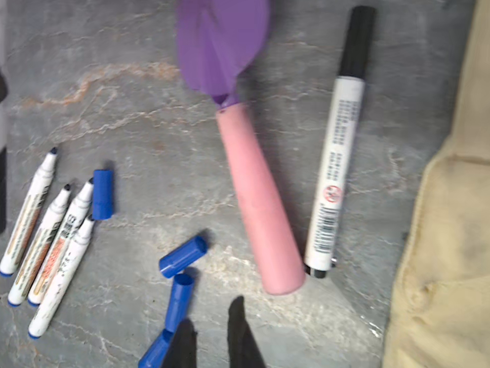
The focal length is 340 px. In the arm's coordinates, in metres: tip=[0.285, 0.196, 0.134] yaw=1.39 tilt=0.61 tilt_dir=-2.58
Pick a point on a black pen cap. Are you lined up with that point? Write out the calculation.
Black pen cap: pixel (362, 13)
Going straight down, the gripper lands at: (285, 237)
Gap right in the image ≈ 0.037 m
Gap up in the image ≈ 0.108 m
Image right, in the arm's axes = (cos(yaw), sin(yaw)) = (cos(1.39), sin(1.39)) = (0.180, 0.984)
Image up, in the arm's axes = (-sin(yaw), cos(yaw)) = (-0.984, 0.180)
Move = gap right * image right + gap up * image up = 0.037 * (0.180, 0.984) + 0.108 * (-0.984, 0.180) = (-0.100, 0.056) m
New position = tip + move = (0.285, 0.196) + (-0.100, 0.056) = (0.185, 0.252) m
Distance to move = sqrt((-0.100)^2 + 0.056^2) = 0.115 m
Lined up (within 0.02 m)? 0.115 >= 0.02, so no
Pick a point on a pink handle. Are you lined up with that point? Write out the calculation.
Pink handle: pixel (261, 206)
Going straight down, the gripper lands at: (285, 237)
Gap right in the image ≈ -0.012 m
Gap up in the image ≈ 0.015 m
Image right, in the arm's axes = (cos(yaw), sin(yaw)) = (cos(1.39), sin(1.39)) = (0.180, 0.984)
Image up, in the arm's axes = (-sin(yaw), cos(yaw)) = (-0.984, 0.180)
Move = gap right * image right + gap up * image up = -0.012 * (0.180, 0.984) + 0.015 * (-0.984, 0.180) = (-0.017, -0.009) m
New position = tip + move = (0.285, 0.196) + (-0.017, -0.009) = (0.268, 0.187) m
Distance to move = sqrt((-0.017)^2 + (-0.009)^2) = 0.019 m
Lined up (within 0.02 m)? 0.019 < 0.02, so yes
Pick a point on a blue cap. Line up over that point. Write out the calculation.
Blue cap: pixel (193, 248)
Going straight down, the gripper lands at: (285, 237)
Gap right in the image ≈ -0.062 m
Gap up in the image ≈ -0.017 m
Image right, in the arm's axes = (cos(yaw), sin(yaw)) = (cos(1.39), sin(1.39)) = (0.180, 0.984)
Image up, in the arm's axes = (-sin(yaw), cos(yaw)) = (-0.984, 0.180)
Move = gap right * image right + gap up * image up = -0.062 * (0.180, 0.984) + (-0.017) * (-0.984, 0.180) = (0.006, -0.064) m
New position = tip + move = (0.285, 0.196) + (0.006, -0.064) = (0.291, 0.132) m
Distance to move = sqrt(0.006^2 + (-0.064)^2) = 0.064 m
Already lined up (within 0.02 m)? 0.064 >= 0.02, so no
